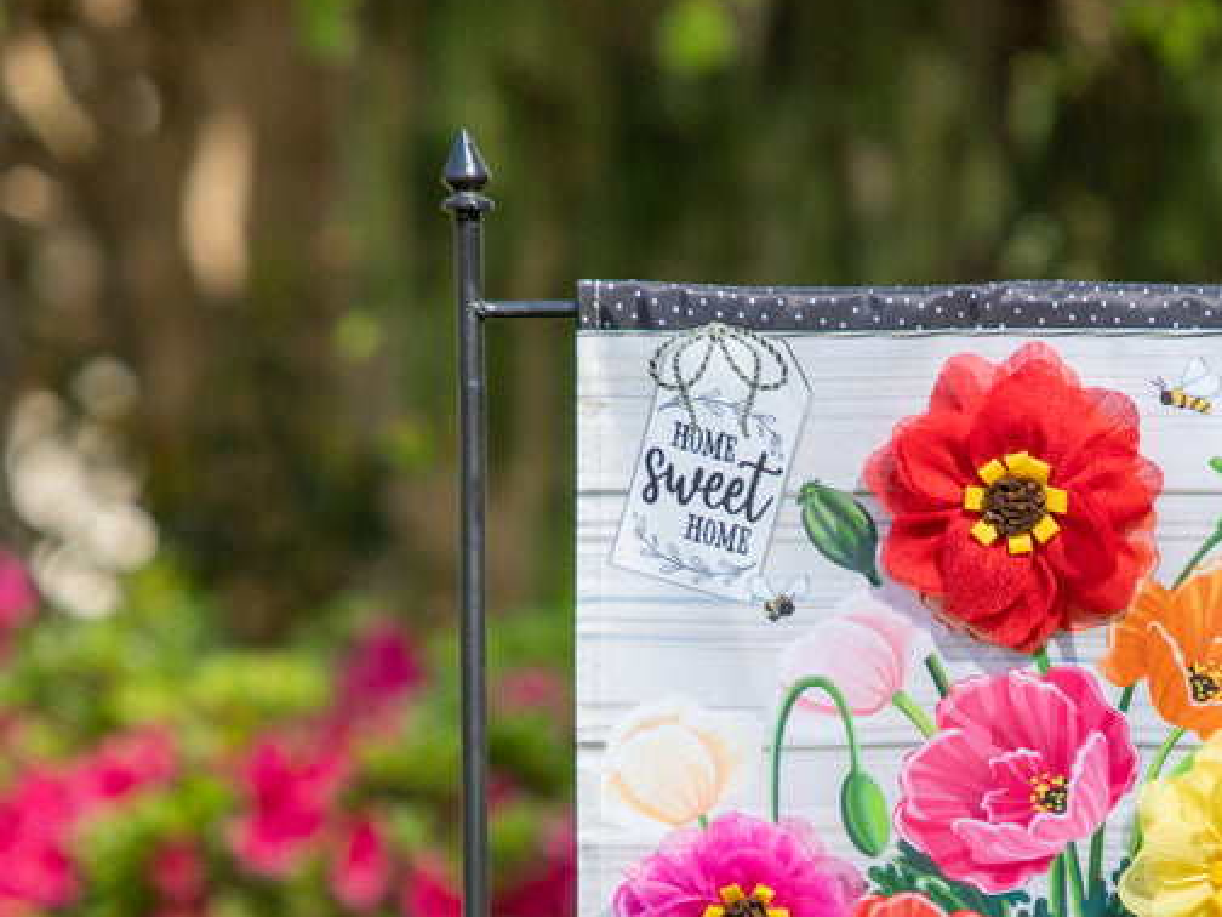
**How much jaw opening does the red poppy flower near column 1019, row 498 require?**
0.11 m

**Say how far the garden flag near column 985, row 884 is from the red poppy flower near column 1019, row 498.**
0.14 m

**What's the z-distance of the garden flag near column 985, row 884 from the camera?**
1.24 m

